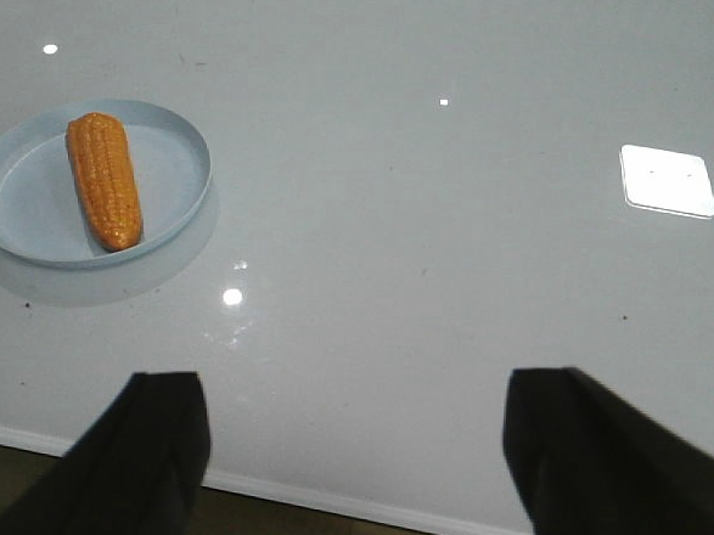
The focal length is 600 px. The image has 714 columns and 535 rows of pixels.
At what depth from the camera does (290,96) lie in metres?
0.585

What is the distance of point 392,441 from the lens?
38.5 centimetres

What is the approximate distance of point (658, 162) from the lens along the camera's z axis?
0.565m

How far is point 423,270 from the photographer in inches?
18.42

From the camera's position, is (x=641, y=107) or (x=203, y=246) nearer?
(x=203, y=246)

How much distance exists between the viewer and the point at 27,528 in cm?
7.2

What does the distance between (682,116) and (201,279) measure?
0.497 meters

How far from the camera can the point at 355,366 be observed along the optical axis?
0.414 meters

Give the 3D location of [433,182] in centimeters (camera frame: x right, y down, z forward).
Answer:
(6.7, -7.4, 52.6)

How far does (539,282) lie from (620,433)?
39.7cm

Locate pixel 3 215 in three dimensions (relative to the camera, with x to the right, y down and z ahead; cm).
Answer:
(-27.9, -4.1, 46.8)

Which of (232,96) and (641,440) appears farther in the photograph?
(232,96)

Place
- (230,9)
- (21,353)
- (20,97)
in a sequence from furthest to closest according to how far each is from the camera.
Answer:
1. (230,9)
2. (20,97)
3. (21,353)

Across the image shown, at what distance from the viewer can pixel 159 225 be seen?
476 millimetres

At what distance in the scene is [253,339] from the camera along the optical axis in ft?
1.379

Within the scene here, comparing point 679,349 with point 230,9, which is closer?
point 679,349

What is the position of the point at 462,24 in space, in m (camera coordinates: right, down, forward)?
(0.121, -0.277, 0.685)

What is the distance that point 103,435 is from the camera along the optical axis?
0.292 ft

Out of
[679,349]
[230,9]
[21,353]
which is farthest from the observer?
[230,9]

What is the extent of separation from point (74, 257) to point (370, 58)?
36.1cm

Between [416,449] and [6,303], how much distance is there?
30.2cm

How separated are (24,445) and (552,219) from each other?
0.422 metres

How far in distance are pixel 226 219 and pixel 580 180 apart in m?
0.314
